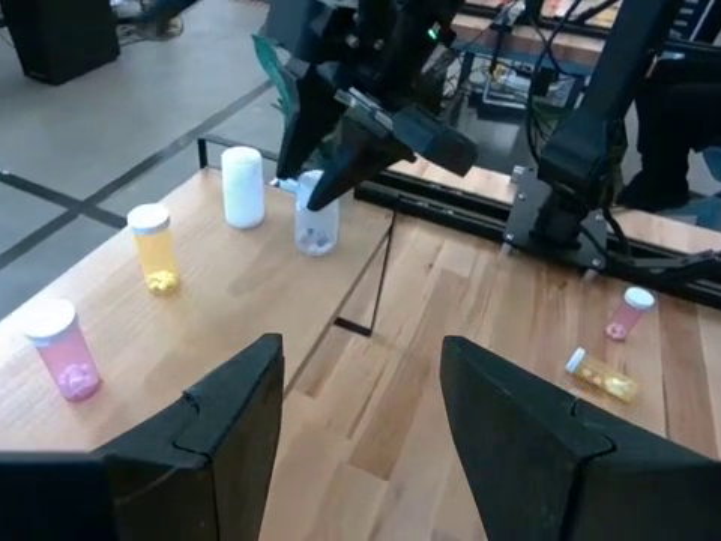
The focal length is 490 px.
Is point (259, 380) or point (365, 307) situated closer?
point (259, 380)

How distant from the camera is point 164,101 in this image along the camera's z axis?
2.852m

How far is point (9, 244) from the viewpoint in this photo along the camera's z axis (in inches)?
70.79

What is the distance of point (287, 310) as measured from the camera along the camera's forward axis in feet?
1.127

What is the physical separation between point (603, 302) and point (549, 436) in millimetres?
599

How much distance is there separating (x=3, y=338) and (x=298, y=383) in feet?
0.828

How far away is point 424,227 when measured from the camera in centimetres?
68.6

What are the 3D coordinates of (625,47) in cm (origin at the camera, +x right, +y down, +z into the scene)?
(27.9, -23.6, 53.1)

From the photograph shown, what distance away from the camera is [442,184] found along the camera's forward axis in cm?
74.0

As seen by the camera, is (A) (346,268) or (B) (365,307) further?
(B) (365,307)

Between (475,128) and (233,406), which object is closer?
(233,406)

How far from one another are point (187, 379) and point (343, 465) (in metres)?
0.183

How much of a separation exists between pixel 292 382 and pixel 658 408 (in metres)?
0.392

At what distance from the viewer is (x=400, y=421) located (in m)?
0.453

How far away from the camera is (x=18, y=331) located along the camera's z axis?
30.6cm

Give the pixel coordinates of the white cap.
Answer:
(292, 185)

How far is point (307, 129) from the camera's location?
0.356m

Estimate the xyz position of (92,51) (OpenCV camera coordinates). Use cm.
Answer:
(-173.1, -141.3, 301.6)
